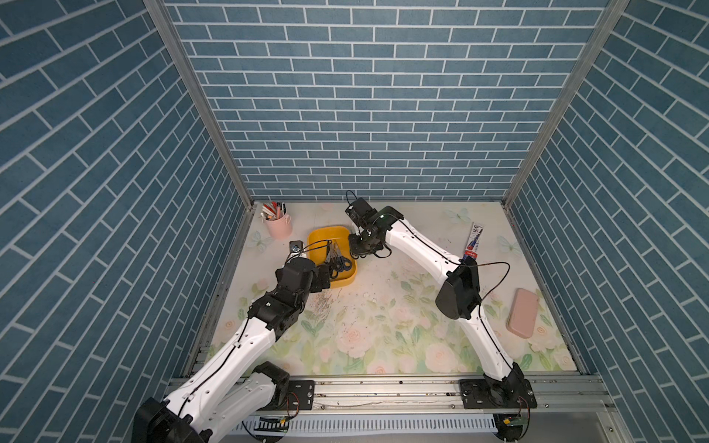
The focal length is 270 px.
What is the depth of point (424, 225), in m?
1.148
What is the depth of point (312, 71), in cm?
84.3
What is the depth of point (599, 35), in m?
0.754
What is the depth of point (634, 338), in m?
0.680
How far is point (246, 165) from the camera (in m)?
1.117
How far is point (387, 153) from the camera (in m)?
1.070
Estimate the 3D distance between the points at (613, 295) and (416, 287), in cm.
54.6
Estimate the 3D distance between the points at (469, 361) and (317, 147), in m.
0.901
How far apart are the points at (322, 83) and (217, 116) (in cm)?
39.9
